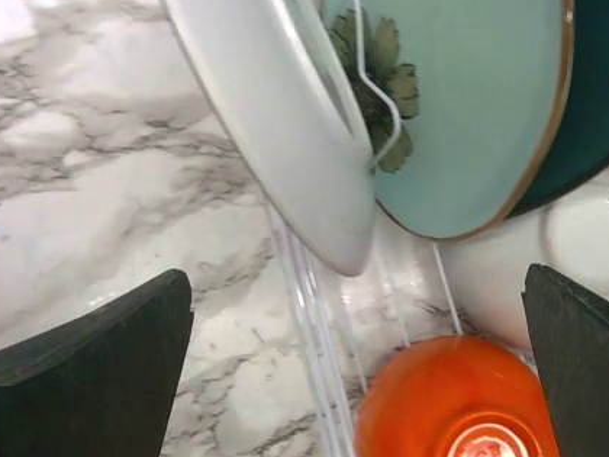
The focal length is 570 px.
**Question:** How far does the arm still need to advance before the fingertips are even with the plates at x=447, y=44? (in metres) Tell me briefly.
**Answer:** 0.14 m from the fingertips.

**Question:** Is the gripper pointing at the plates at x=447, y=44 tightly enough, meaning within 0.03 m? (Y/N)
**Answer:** N

